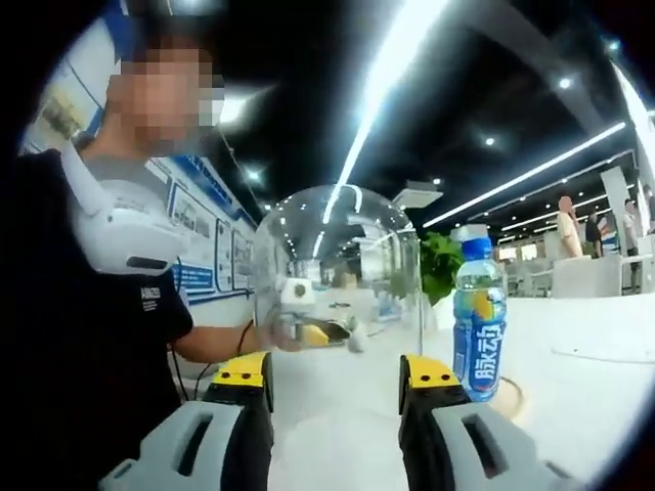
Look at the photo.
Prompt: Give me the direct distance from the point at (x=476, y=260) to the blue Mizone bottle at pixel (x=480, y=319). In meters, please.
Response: about 0.069 meters

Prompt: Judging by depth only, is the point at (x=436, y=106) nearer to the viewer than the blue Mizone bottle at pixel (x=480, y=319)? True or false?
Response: false

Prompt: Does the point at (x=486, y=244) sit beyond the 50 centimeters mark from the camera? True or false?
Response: false

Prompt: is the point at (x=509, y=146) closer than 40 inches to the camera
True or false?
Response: false

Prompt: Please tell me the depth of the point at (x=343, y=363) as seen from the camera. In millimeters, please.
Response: about 432 millimeters

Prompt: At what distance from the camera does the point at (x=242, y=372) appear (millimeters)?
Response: about 79 millimeters

